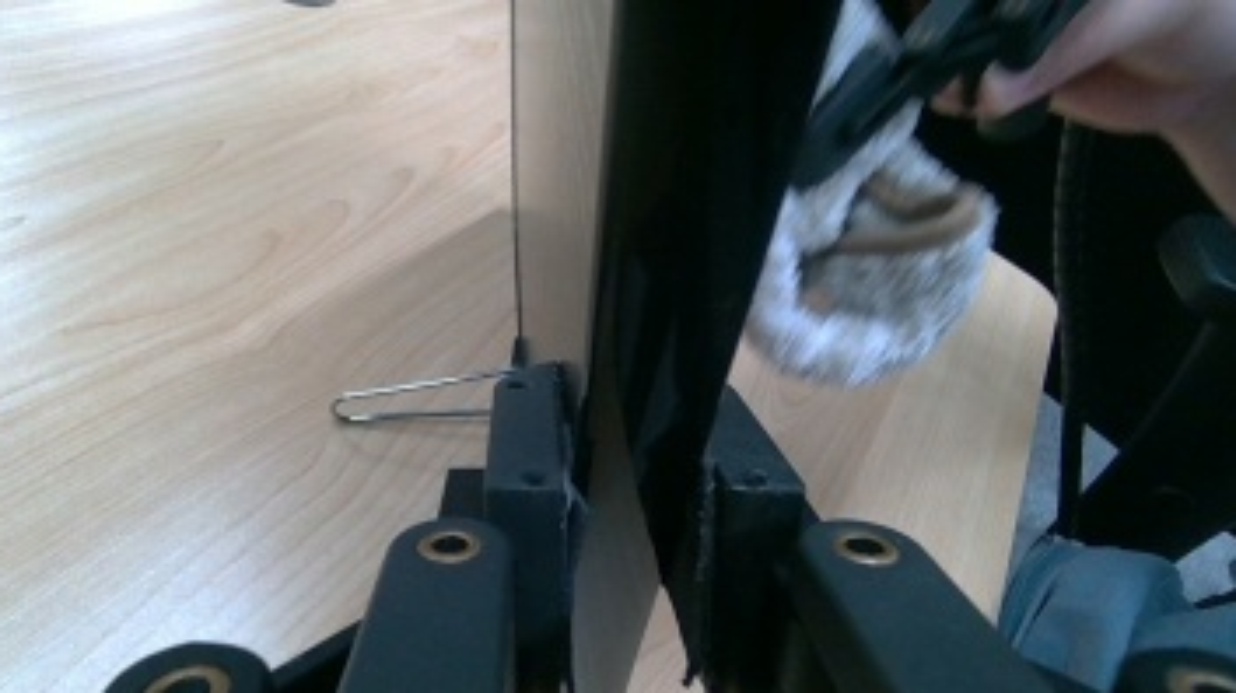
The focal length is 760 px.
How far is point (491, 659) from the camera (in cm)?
6.0
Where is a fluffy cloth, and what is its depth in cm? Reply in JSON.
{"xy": [880, 246], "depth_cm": 20.9}
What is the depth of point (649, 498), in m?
0.083
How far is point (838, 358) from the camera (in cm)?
20.7
